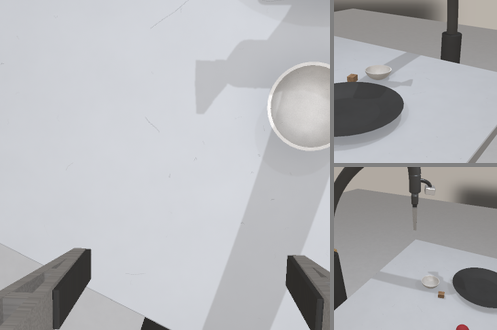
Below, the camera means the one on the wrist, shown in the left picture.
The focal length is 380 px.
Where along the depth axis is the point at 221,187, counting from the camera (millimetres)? approximately 380 mm
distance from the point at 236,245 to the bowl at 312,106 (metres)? approximately 0.155 m
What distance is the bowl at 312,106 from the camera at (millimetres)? approximately 359 mm
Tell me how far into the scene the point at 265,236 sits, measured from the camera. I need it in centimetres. approximately 37.9 cm
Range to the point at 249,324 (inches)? approximately 15.3 in
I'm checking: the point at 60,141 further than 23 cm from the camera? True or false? true
